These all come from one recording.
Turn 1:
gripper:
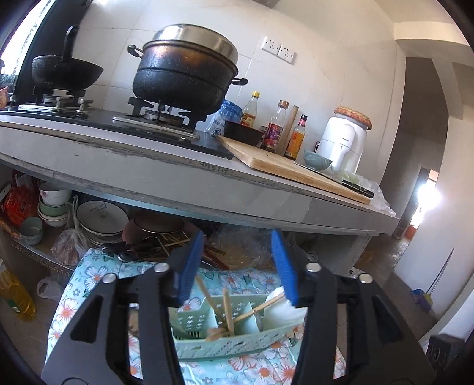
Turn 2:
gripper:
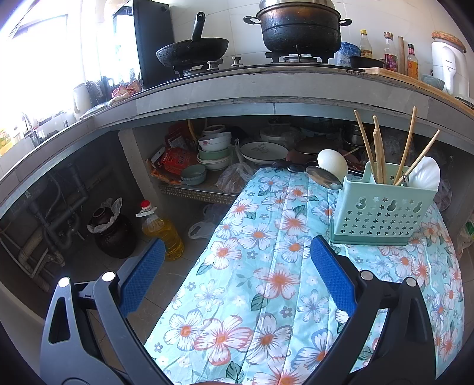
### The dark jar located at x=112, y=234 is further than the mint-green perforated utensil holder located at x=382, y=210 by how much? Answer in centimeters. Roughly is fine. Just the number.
56

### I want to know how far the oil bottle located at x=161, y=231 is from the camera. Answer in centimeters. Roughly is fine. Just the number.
78

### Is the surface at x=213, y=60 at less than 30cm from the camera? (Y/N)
N

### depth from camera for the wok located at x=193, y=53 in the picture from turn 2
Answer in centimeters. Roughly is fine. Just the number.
49

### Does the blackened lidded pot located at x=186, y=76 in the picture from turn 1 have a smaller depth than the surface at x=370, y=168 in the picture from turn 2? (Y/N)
N

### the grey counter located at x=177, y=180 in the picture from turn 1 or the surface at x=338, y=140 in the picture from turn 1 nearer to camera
grey counter located at x=177, y=180 in the picture from turn 1

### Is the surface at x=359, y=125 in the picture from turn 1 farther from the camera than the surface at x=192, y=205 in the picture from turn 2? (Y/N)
N

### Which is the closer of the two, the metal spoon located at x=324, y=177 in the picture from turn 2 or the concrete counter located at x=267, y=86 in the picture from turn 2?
metal spoon

